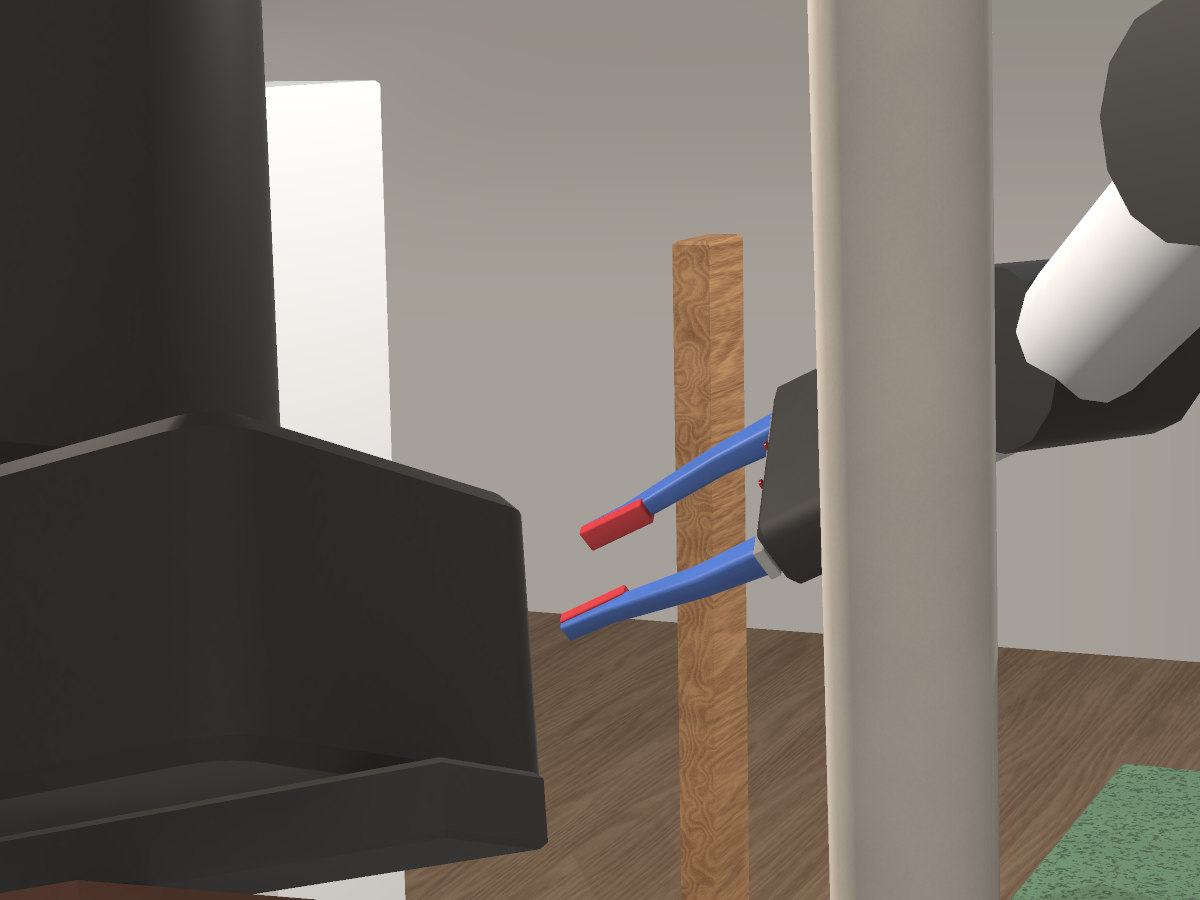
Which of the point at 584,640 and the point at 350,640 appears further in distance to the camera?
the point at 584,640

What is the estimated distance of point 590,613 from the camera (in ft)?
4.468

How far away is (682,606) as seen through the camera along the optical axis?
11.063 feet

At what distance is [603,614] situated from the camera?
1.358 meters

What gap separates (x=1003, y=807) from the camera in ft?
14.859

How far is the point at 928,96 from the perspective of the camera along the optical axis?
0.594 metres

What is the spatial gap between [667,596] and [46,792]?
1.137 meters

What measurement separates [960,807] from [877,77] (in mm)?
173

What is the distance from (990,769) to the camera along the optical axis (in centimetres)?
64.2

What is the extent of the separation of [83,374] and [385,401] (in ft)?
9.013

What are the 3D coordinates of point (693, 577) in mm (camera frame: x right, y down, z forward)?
(46, 63, 1325)

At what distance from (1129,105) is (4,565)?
0.810m

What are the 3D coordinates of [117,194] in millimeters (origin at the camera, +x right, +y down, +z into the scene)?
(-41, -22, 228)

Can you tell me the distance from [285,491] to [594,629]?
116.6 centimetres

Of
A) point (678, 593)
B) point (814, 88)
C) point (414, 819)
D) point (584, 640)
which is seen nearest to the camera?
point (414, 819)

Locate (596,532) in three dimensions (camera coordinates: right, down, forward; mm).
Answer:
(-2, 44, 1432)

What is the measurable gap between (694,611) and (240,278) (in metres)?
3.137

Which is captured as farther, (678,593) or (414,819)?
(678,593)

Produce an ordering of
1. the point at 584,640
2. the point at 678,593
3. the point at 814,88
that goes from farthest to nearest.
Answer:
1. the point at 584,640
2. the point at 678,593
3. the point at 814,88

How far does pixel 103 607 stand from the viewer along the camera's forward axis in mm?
200

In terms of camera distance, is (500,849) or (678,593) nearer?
(500,849)

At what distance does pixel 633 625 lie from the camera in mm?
5926

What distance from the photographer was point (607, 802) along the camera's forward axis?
4600 millimetres
